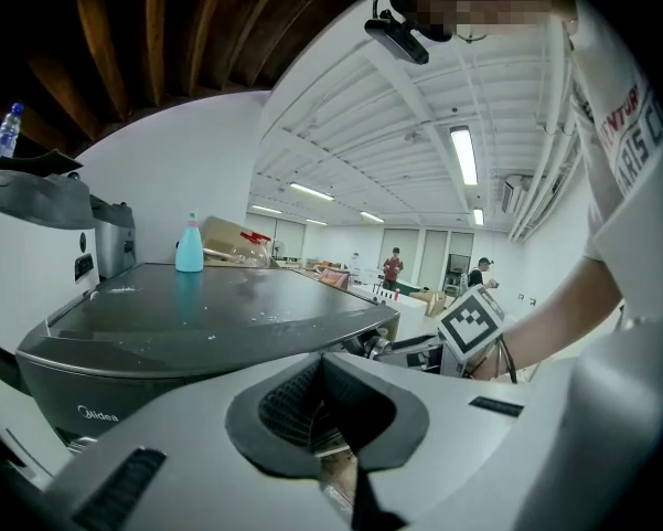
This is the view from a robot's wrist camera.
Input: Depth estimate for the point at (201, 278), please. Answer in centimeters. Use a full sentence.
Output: The camera sees the point at (201, 278) at a depth of 35.0 centimeters.
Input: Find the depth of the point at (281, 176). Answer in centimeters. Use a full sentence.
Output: The point at (281, 176) sits 354.8 centimeters from the camera.
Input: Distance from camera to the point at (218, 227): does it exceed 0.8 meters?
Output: Yes
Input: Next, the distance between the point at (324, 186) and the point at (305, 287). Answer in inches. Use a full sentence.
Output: The point at (324, 186) and the point at (305, 287) sit about 157.5 inches from each other.
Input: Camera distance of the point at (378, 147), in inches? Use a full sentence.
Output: The point at (378, 147) has a depth from the camera of 85.1 inches.
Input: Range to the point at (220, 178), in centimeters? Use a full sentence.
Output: The point at (220, 178) lies at roughly 121.7 centimeters from the camera.
